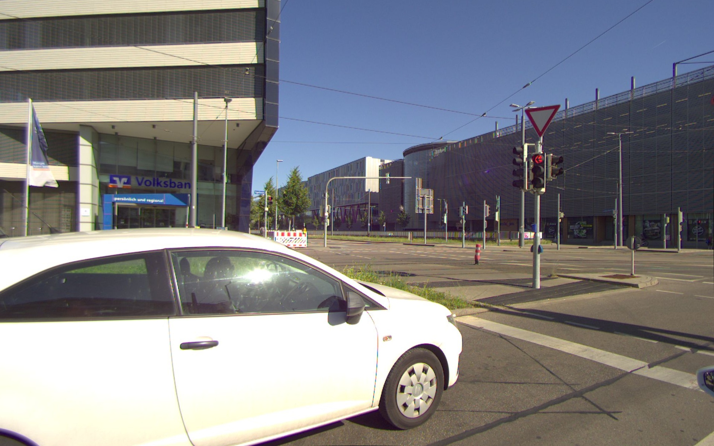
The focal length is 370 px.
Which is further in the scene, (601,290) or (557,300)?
(601,290)

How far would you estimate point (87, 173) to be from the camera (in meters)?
26.9

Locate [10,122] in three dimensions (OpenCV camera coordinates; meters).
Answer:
(-25.83, -7.31, 27.04)

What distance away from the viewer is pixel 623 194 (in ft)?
190

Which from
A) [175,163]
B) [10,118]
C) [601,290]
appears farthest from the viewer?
[175,163]

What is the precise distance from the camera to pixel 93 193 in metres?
28.3

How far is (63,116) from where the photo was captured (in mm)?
25991

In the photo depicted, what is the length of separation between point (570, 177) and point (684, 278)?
62293 mm

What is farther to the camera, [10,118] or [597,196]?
[597,196]

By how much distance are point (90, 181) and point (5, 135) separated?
6955 millimetres

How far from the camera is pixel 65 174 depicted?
2806 centimetres

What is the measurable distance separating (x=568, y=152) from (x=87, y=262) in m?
78.0

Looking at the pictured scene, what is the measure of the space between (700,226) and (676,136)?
590 inches

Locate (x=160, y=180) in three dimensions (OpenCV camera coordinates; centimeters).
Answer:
(-1672, -369, 3075)

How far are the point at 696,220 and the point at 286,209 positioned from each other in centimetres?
5541

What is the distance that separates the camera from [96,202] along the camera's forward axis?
94.7ft

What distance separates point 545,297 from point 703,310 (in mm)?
2604

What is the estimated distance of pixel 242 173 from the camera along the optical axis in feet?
102

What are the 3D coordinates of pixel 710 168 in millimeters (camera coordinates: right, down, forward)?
(46560, -7273, 48620)

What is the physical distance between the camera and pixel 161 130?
2865 cm

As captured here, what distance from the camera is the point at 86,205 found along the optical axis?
2703 cm

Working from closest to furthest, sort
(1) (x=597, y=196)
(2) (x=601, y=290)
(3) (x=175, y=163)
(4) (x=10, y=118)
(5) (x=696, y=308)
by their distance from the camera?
(5) (x=696, y=308) → (2) (x=601, y=290) → (4) (x=10, y=118) → (3) (x=175, y=163) → (1) (x=597, y=196)

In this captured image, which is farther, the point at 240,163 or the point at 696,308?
the point at 240,163
